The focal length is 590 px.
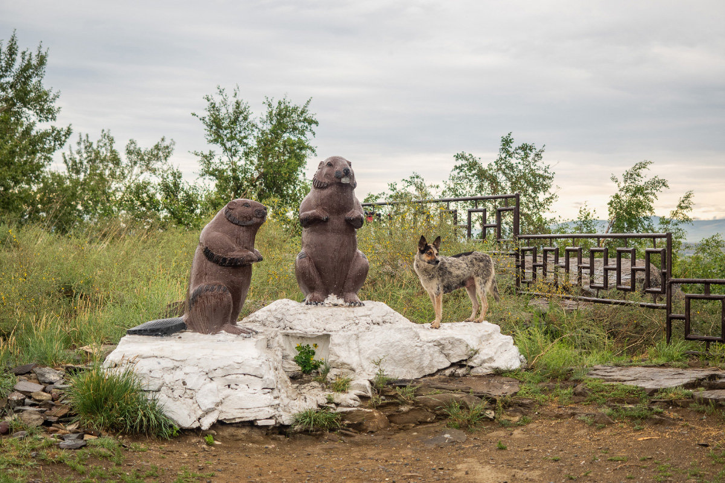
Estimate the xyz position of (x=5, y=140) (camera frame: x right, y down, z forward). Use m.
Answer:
(-9.15, -2.60, 15.05)

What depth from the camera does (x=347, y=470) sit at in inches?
171

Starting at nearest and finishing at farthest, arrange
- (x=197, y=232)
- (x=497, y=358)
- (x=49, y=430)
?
(x=49, y=430), (x=497, y=358), (x=197, y=232)

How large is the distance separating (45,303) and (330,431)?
5.17 meters

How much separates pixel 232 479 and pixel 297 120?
560 inches

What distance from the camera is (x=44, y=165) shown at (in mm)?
16188

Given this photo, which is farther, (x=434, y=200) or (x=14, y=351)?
(x=434, y=200)

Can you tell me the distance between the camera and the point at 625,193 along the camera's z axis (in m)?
15.6

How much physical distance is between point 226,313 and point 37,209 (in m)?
12.9

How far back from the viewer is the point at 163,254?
1184 cm

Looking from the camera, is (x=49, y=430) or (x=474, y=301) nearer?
(x=49, y=430)

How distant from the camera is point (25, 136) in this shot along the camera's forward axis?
16.8 metres

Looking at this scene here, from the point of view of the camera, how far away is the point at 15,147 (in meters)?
15.2

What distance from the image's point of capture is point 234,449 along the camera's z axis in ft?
15.3

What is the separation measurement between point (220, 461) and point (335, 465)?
2.80ft

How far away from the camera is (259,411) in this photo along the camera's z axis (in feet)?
16.1

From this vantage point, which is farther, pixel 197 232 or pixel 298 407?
pixel 197 232

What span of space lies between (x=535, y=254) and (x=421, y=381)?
4.77 m

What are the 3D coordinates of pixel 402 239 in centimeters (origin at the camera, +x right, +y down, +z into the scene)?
(69, -4, 1001)

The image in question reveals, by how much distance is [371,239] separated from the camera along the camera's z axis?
10375mm

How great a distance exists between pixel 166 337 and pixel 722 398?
5103 millimetres

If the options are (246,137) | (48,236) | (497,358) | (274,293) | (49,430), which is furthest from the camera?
(246,137)

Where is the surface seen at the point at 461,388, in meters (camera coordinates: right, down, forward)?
(0.97, 1.44, 5.74)
